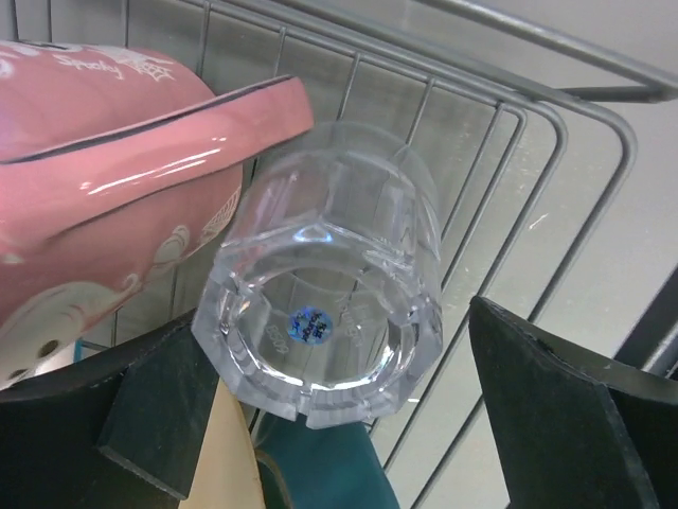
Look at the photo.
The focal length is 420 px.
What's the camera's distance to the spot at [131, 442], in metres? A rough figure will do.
It's about 0.09 m away.
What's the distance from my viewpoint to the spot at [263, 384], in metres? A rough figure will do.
Around 0.11 m.
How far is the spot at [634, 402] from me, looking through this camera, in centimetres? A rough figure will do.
The camera is 6 cm from the spot at [634, 402].
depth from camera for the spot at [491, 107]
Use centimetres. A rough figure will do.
Approximately 18 cm.
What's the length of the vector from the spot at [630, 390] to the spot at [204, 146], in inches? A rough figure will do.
They're about 4 in apart.
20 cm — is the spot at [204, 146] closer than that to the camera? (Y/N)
Y
